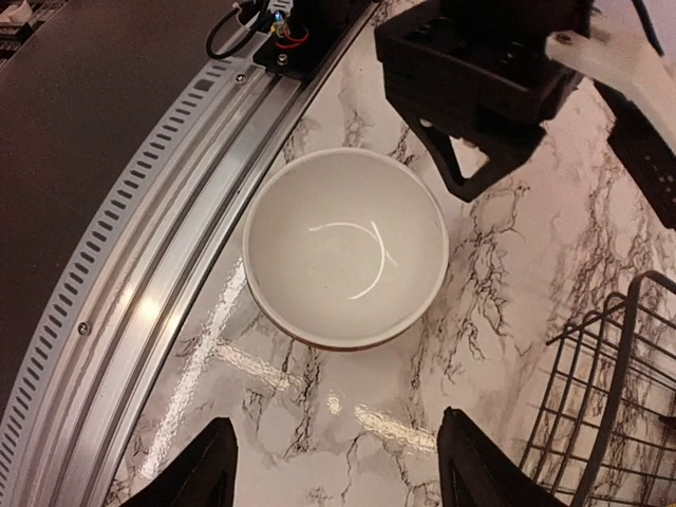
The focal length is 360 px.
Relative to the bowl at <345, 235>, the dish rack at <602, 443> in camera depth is closer.
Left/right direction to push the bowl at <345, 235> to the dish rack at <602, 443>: right.
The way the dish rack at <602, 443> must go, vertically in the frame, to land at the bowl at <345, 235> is up.
